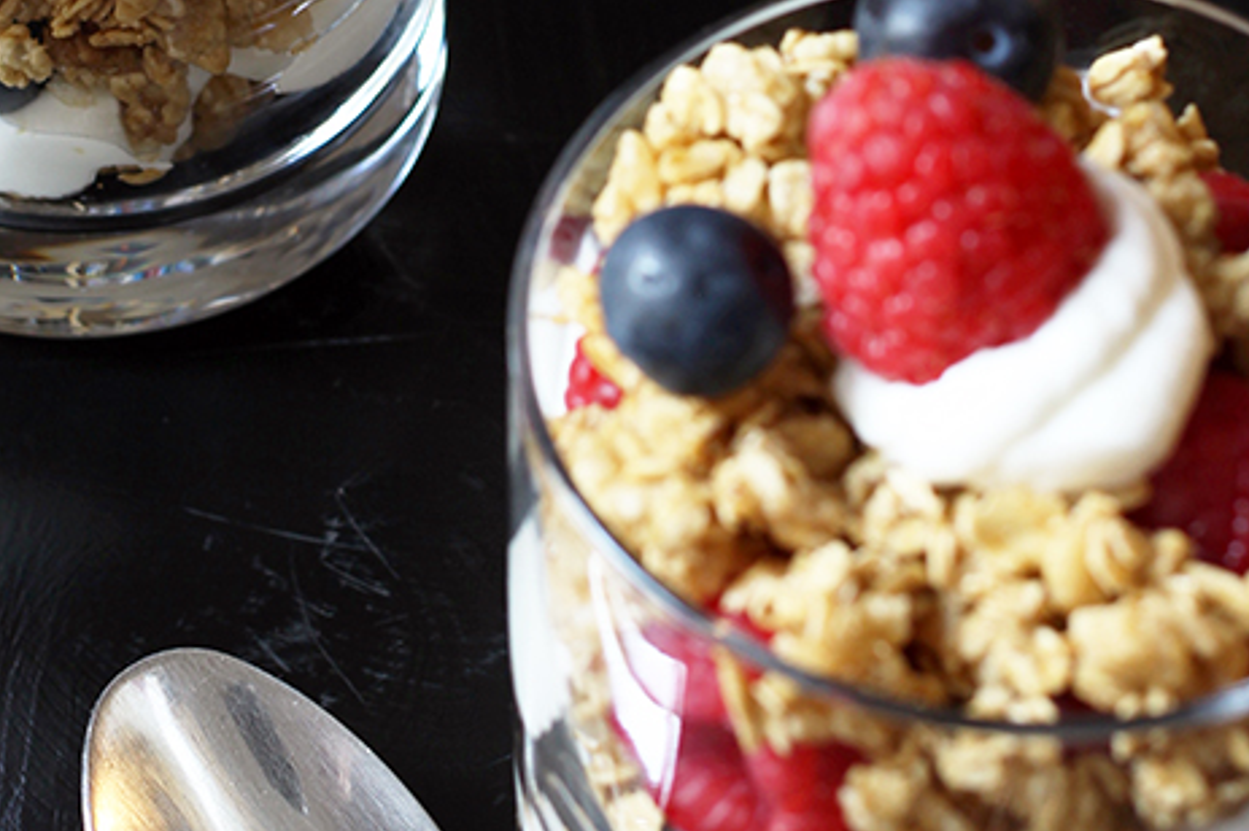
I'd like to know the width of the red raspberry at (940, 214). A rough figure will do.
=> about 23 millimetres
Along the viewing direction, how far away is the creamy yogurt swirl at (1061, 373)? A rough figure will do.
=> about 366 millimetres
Find the distance between the creamy yogurt swirl at (1061, 373) and the blueberry at (964, 12). A rough figure will do.
=> about 33 millimetres
The red raspberry at (940, 214) is how far from the camera? A rough figure will do.
=> about 366 millimetres
